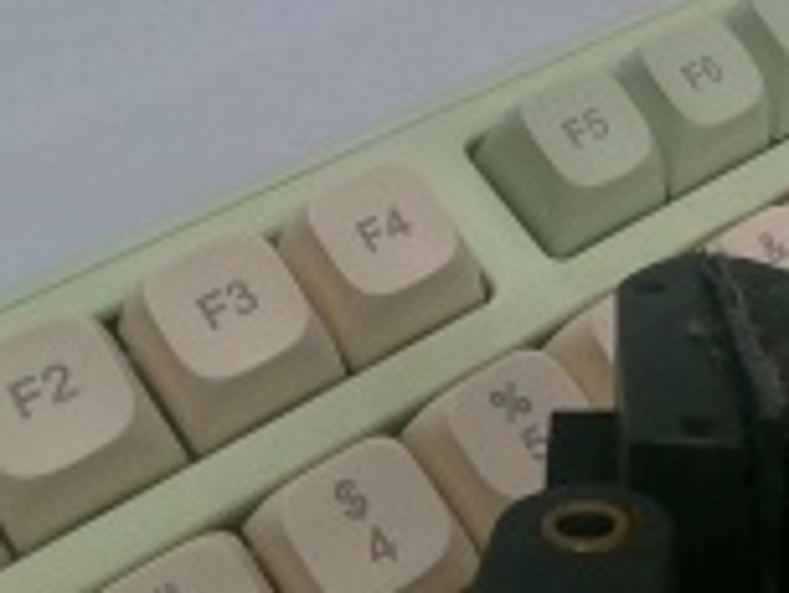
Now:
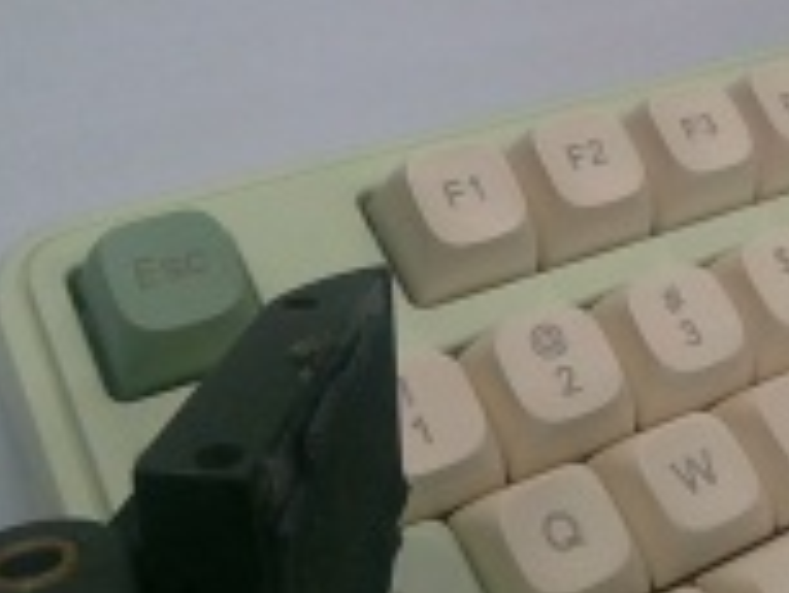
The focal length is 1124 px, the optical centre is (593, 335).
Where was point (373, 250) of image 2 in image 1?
out of view
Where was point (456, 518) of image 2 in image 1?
out of view
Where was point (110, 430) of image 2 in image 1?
out of view
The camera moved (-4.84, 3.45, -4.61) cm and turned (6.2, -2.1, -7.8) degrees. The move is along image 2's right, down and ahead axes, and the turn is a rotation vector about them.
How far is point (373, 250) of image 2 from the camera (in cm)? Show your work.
Match in image 1: out of view, so can't triangulate
Estimated depth ≈ 14.8 cm
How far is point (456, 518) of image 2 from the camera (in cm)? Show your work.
Match in image 1: out of view, so can't triangulate
Estimated depth ≈ 12.6 cm
